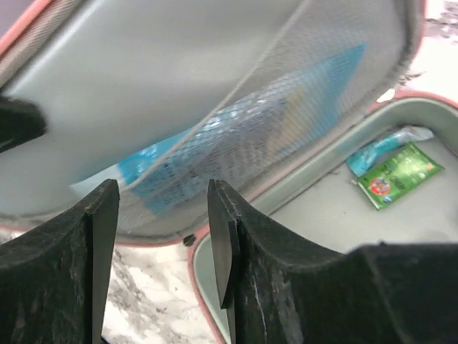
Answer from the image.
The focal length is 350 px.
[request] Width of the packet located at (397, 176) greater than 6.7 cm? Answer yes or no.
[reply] no
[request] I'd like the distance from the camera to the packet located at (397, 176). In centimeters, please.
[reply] roughly 29.5 cm
